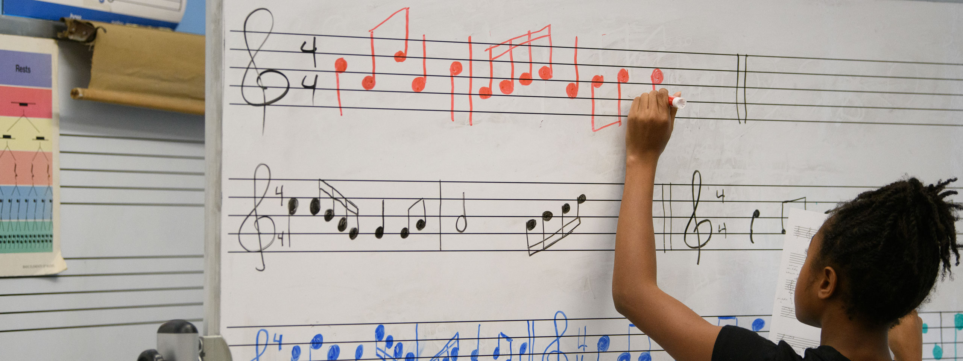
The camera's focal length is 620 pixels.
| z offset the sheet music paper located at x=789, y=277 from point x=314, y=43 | 14.7 cm. |
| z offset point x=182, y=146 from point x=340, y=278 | 60.0 cm. |
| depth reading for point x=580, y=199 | 100.8 cm. |
